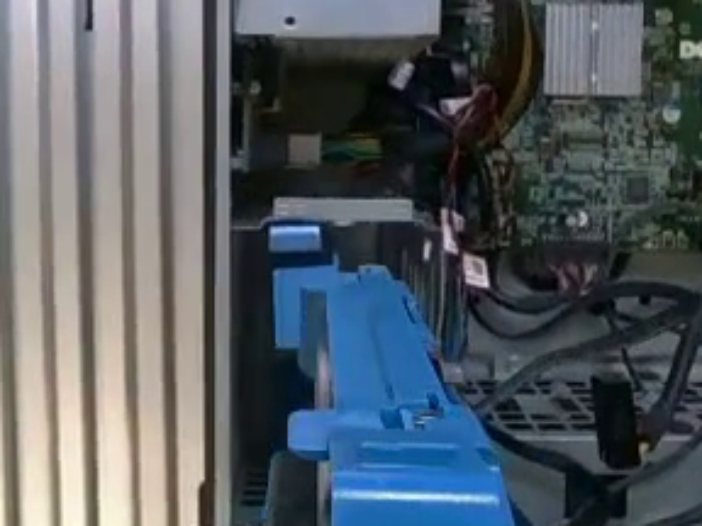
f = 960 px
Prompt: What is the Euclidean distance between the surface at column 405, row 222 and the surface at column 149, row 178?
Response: 0.192 m

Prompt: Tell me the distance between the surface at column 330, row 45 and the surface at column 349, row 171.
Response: 0.077 m

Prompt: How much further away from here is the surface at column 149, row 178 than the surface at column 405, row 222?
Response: 0.151 m

